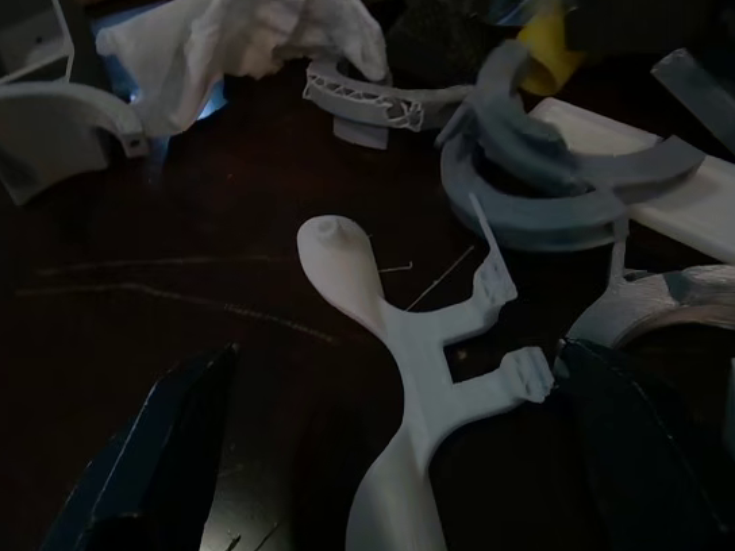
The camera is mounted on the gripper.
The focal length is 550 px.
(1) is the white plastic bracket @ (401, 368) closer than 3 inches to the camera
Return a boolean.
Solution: False
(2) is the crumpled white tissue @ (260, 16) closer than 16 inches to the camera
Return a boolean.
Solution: True
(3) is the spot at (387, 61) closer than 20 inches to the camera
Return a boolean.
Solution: True
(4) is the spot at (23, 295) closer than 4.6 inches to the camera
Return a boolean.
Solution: False
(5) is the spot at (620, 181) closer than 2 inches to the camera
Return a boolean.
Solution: False
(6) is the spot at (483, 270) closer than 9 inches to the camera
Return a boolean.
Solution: True
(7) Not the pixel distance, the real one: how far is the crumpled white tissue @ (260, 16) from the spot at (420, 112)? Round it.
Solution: 3 inches
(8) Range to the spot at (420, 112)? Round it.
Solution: 7 inches
